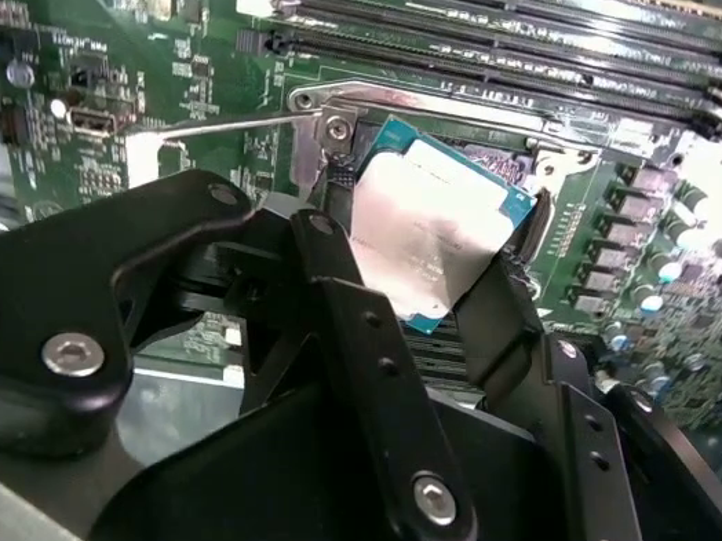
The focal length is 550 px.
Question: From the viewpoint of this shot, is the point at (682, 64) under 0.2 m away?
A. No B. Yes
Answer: B. Yes

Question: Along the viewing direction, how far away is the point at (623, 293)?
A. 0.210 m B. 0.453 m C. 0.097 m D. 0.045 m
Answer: A. 0.210 m

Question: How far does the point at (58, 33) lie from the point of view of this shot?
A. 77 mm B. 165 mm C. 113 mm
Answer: B. 165 mm

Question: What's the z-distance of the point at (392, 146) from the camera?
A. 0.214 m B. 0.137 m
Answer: B. 0.137 m

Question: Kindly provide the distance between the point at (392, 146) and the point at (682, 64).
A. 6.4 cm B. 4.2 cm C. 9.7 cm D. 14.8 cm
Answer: C. 9.7 cm

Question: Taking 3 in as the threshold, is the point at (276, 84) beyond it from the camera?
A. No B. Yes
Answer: B. Yes

